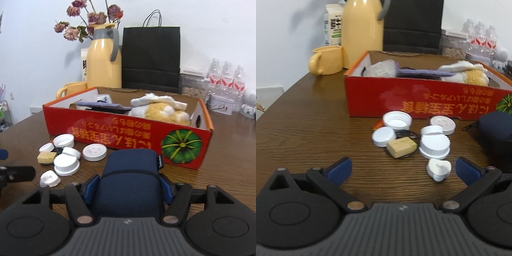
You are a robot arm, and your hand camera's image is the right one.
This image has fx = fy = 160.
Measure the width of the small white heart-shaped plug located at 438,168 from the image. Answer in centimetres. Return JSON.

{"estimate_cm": 2.8}

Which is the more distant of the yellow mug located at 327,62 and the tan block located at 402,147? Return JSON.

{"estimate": "yellow mug"}

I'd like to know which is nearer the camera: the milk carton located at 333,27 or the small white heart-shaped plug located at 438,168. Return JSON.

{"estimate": "small white heart-shaped plug"}

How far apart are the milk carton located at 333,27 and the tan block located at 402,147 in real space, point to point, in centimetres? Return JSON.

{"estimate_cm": 51.0}

